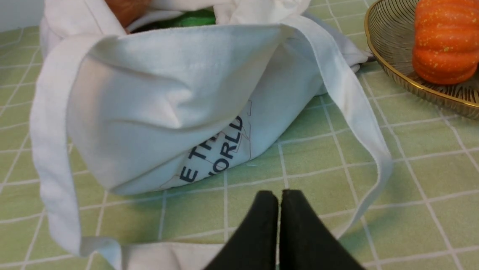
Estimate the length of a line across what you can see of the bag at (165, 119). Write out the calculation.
Physical size ~ 19.3 cm
Endpoints: (30, 119), (375, 119)
Apparent size = 375 - 30 = 345 px
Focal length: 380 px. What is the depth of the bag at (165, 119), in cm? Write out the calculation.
Distance from the camera = focal length * physical size / apparent size = 380 * 19.3 / 345 = 21.3 cm
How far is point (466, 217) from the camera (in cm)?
25.5
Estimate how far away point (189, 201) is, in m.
0.287
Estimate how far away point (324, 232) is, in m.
0.089
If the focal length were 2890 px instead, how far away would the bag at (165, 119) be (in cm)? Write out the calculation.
Distance from the camera = focal length * physical size / apparent size = 2890 * 19.3 / 345 = 161.7 cm
